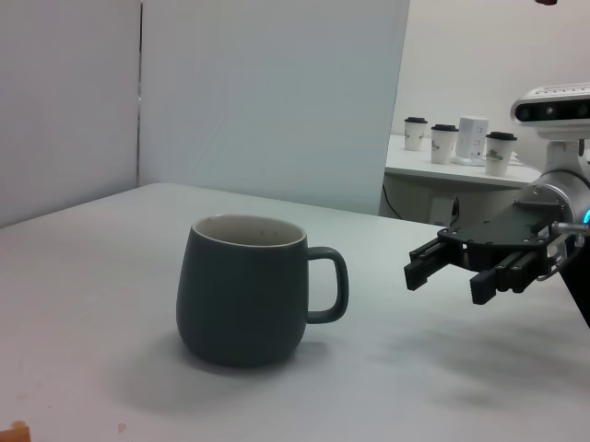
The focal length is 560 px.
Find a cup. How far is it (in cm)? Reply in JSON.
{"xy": [242, 315], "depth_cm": 36.4}
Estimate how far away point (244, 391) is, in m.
0.353
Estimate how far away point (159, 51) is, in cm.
84.0
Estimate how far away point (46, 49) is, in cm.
65.3
